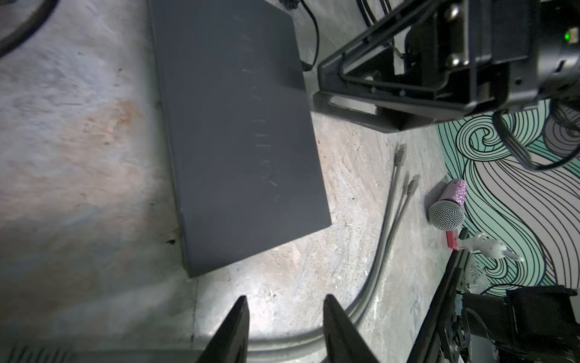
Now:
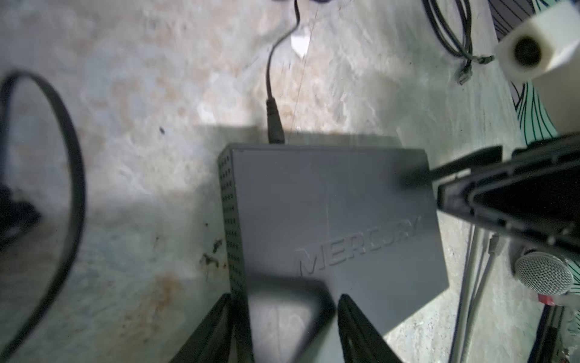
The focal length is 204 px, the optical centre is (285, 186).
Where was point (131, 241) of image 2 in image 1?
[96, 63]
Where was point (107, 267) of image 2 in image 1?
[73, 73]
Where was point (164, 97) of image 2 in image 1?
out of view
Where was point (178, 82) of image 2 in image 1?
out of view
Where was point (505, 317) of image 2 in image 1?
[421, 248]
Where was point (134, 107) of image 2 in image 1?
out of view
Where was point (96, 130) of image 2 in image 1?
out of view
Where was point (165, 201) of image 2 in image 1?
[128, 46]
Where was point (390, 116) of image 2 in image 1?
hidden
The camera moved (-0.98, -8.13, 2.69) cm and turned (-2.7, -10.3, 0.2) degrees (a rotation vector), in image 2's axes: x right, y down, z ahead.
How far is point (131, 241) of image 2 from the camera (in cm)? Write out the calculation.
Same point in image 1: (96, 63)
Lens distortion: small, but non-square pixels can throw off triangulation
Depth by eye: about 8.3 cm
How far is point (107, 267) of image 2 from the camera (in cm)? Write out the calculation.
Same point in image 1: (73, 73)
Lens distortion: small, but non-square pixels can throw off triangulation
Depth by eye: about 7.8 cm
